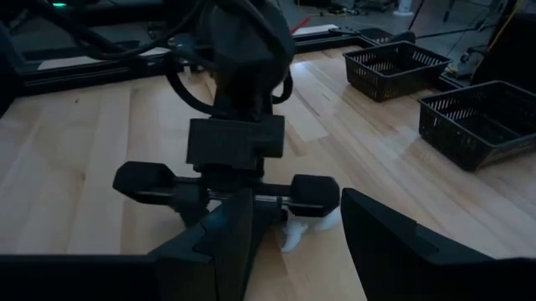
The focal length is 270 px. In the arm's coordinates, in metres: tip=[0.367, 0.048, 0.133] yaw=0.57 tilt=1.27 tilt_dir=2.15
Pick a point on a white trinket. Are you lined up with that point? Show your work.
White trinket: at (295, 234)
Going straight down, the gripper lands: below the picture
Offset right in the picture ≈ 0.009 m
Offset up in the picture ≈ 0.084 m
Picture right, in the arm's axes = (cos(yaw), sin(yaw)) = (cos(0.57), sin(0.57)) = (0.842, 0.540)
Picture up, in the arm's axes = (-sin(yaw), cos(yaw)) = (-0.540, 0.842)
Move = offset right × picture right + offset up × picture up = 0.009 × (0.842, 0.540) + 0.084 × (-0.540, 0.842) = (-0.038, 0.076) m
Goal = tip + move = (0.367, 0.048) + (-0.038, 0.076) = (0.329, 0.124) m
Length of the move = √((-0.038)² + 0.076²) = 0.085 m
Lined up (within 0.02 m)? 0.085 ≥ 0.02, so no
